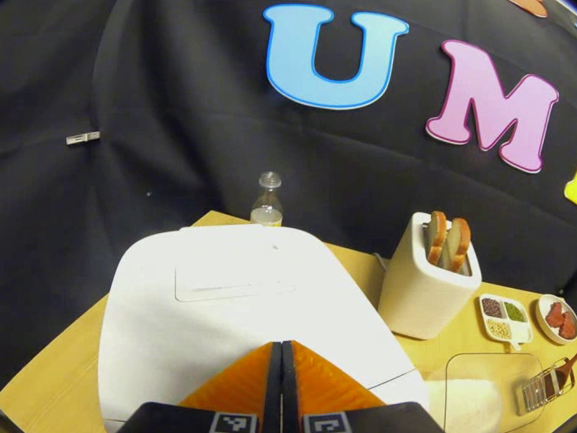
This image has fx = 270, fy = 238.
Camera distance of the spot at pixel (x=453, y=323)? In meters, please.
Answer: 0.403
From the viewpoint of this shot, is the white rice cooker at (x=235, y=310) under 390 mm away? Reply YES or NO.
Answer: YES
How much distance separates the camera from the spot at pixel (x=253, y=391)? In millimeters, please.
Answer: 92
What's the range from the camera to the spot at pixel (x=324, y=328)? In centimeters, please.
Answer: 18.2
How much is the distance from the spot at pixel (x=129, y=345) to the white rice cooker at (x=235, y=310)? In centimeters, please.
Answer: 8.8
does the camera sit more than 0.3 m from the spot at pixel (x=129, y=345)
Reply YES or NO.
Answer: NO
